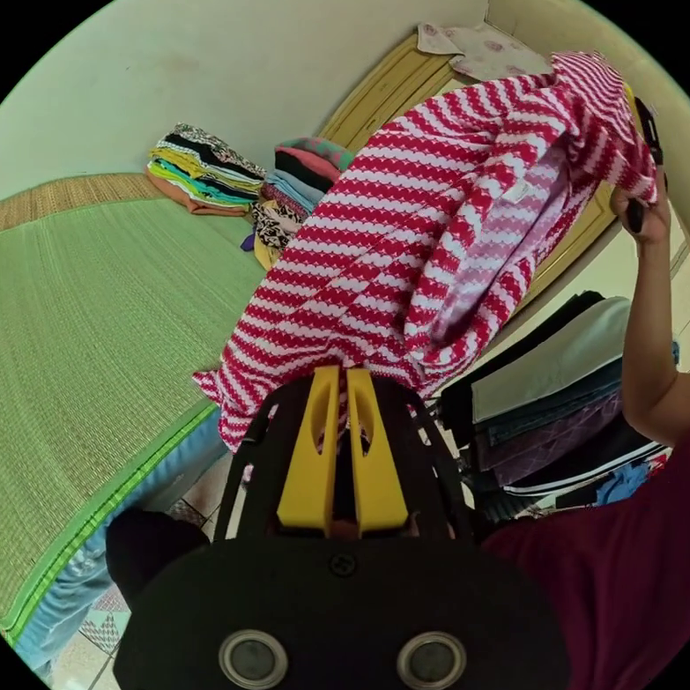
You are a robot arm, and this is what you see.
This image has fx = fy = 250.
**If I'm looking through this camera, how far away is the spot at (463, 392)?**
approx. 107.3 cm

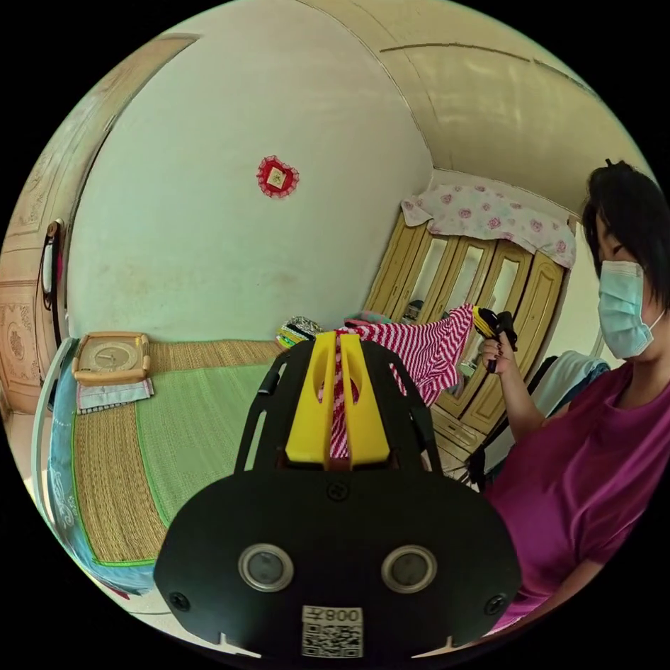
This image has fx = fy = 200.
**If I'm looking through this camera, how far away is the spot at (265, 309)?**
approx. 148.5 cm

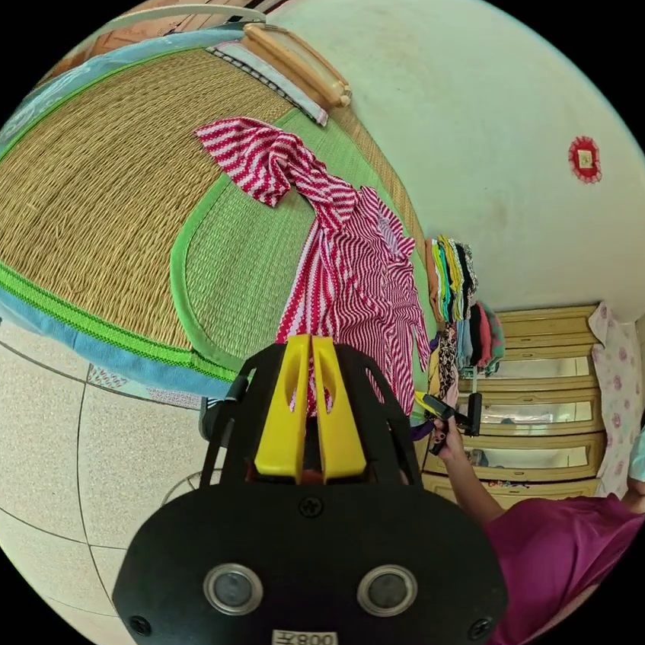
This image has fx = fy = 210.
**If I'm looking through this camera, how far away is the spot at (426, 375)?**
approx. 94.1 cm

